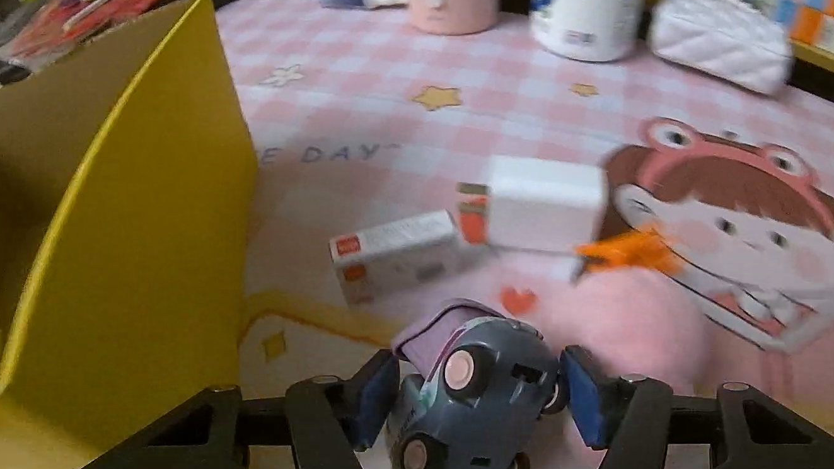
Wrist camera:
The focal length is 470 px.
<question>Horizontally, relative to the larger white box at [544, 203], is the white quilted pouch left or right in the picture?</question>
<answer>right</answer>
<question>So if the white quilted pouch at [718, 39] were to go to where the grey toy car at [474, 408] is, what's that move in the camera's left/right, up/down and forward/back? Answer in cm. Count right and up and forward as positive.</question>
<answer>[-20.0, -21.6, -21.6]</answer>
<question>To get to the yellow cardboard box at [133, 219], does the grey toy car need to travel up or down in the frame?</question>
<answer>up</answer>
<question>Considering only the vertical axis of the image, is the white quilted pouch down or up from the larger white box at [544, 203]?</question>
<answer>up</answer>
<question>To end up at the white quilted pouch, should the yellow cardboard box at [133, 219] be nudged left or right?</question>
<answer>right</answer>
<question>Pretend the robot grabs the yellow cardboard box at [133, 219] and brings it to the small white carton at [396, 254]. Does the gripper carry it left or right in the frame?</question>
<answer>right</answer>
